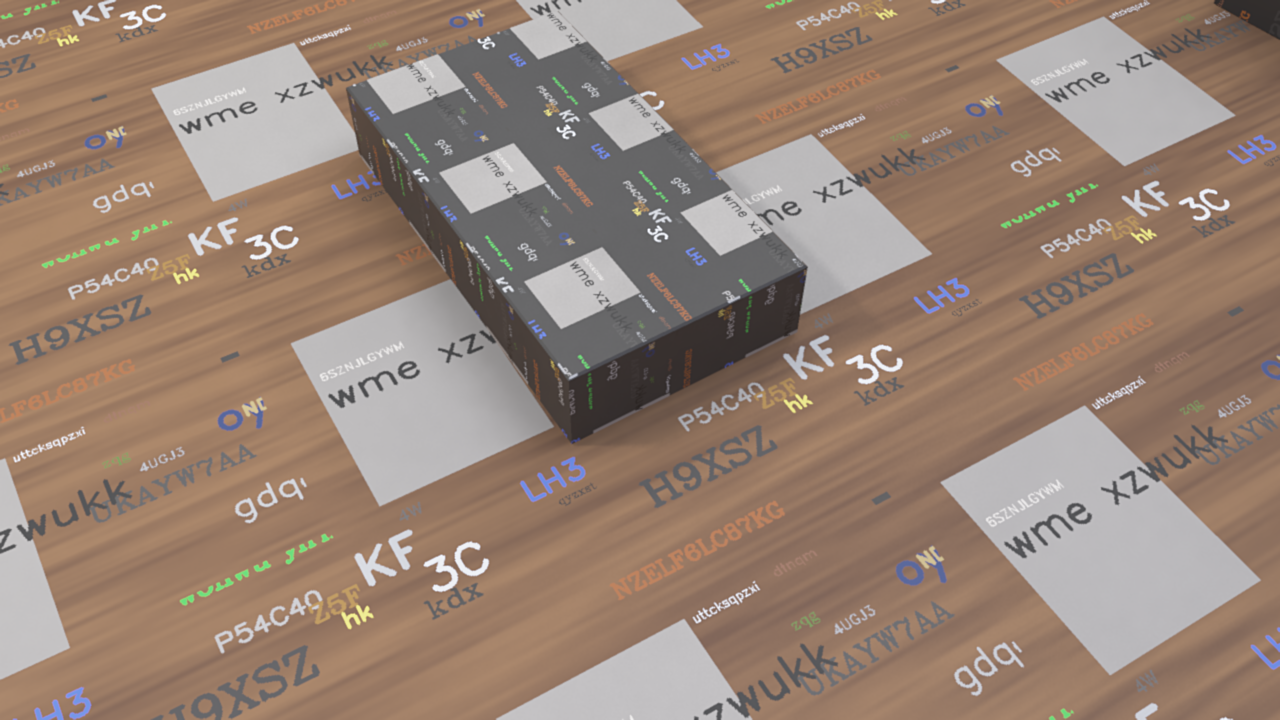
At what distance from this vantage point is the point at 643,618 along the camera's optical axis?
397 millimetres

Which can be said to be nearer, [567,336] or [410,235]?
[567,336]

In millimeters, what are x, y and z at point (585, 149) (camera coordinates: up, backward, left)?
(78, -479, 20)

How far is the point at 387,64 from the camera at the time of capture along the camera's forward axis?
22.30 inches

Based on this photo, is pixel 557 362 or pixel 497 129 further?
pixel 497 129

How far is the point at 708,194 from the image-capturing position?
46.5 cm

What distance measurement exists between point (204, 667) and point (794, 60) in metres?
0.352

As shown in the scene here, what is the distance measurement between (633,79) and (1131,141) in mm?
211

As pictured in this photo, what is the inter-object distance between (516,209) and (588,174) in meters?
0.031

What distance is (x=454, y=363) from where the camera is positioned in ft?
1.509

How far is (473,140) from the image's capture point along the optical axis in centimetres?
48.2

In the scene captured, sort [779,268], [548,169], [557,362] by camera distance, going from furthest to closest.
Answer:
[548,169] → [779,268] → [557,362]

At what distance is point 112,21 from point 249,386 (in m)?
0.232

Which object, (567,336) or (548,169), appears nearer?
(567,336)

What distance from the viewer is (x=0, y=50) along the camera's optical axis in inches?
22.41

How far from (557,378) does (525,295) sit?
0.032 meters

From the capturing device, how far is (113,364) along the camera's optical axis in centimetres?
45.8

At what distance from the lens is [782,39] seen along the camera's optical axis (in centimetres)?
58.1

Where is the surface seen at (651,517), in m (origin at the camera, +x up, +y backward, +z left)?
(-0.051, -0.420, -0.004)

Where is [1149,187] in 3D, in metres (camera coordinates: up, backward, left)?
(0.070, -0.523, -0.206)

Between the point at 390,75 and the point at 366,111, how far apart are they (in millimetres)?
22

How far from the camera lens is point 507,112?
49.2 centimetres

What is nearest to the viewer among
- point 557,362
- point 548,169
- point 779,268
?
point 557,362
